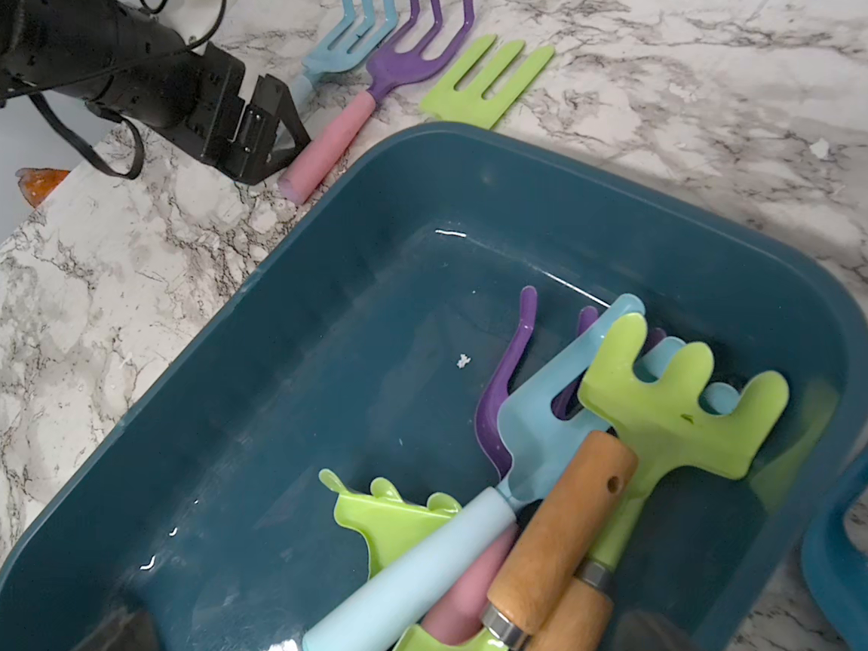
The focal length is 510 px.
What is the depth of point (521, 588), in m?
0.20
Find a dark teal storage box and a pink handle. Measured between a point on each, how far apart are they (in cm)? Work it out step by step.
Dark teal storage box: pixel (317, 378), depth ≈ 31.2 cm
Pink handle: pixel (328, 145), depth ≈ 38.8 cm
Offset in the image plane ≈ 16.3 cm
Depth offset = 38.8 - 31.2 = 7.6 cm
Straight-line distance = sqrt(offset in the image plane^2 + depth offset^2) = sqrt(16.3^2 + 7.6^2) = 18.0 cm
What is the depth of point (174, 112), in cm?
31.5
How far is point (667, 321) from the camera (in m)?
0.24
